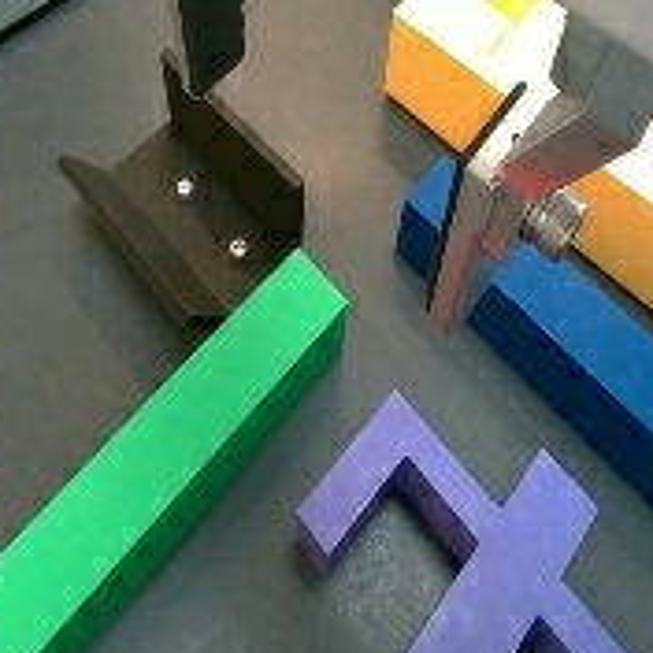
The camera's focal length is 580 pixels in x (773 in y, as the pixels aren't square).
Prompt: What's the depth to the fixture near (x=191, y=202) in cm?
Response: 36 cm.

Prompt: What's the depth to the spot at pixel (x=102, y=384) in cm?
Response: 31 cm.

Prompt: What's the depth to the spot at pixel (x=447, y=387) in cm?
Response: 32 cm.

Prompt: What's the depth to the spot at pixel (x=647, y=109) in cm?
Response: 9 cm.

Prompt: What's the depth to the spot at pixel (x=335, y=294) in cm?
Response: 30 cm.

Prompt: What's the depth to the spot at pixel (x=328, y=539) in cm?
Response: 26 cm.

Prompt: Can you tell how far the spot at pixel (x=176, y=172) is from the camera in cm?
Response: 37 cm.

